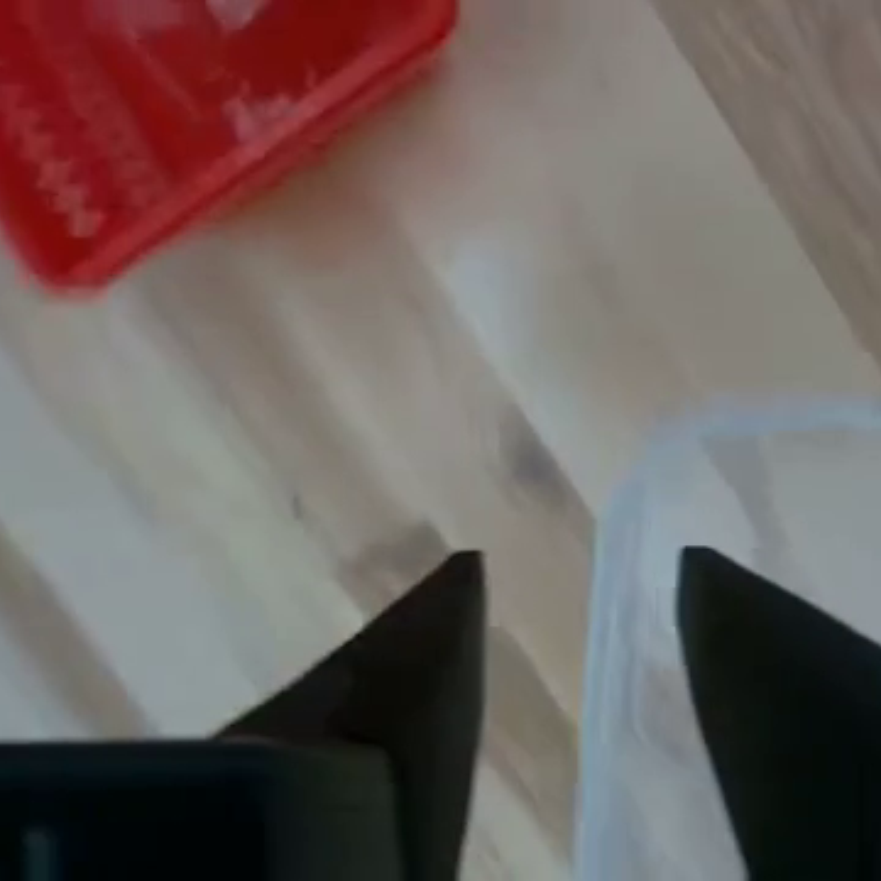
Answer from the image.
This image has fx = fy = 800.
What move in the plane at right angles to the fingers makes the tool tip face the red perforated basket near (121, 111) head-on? Roughly 120 mm left and 69 mm up.
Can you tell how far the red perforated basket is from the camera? Its depth is about 223 mm.
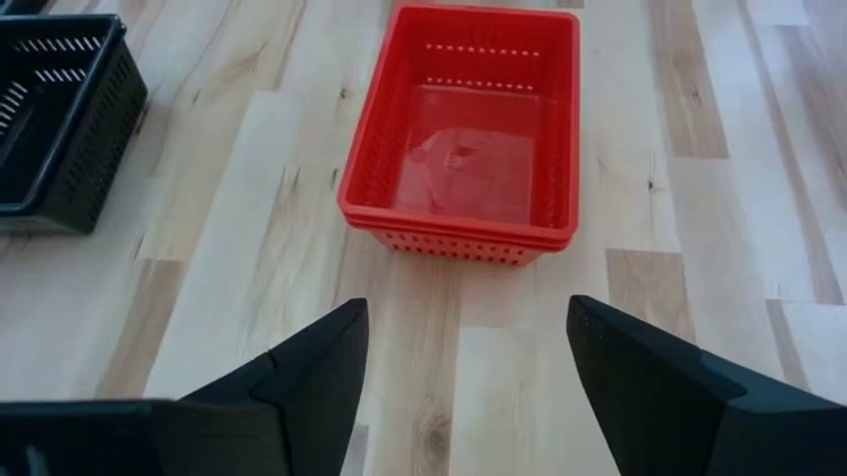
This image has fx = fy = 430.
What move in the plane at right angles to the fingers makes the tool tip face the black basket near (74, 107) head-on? Roughly 224 mm left and 44 mm up.
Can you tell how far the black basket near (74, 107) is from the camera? Its depth is about 257 mm.
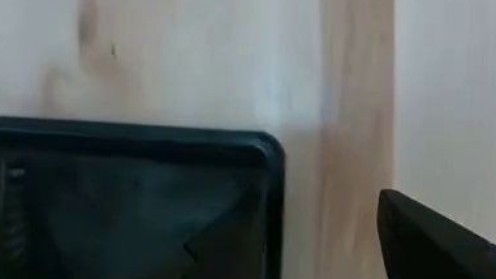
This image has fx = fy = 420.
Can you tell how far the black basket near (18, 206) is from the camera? Its depth is about 186 mm.
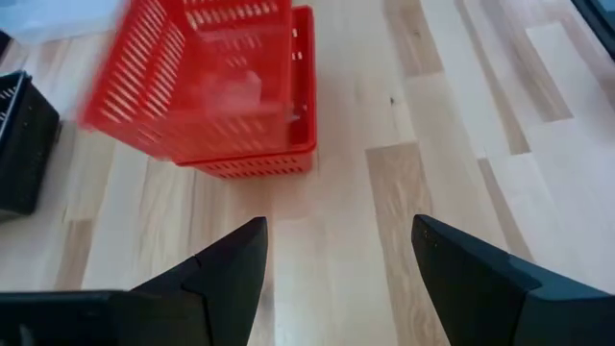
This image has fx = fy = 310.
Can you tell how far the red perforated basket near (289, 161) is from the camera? Its depth is about 247 mm.
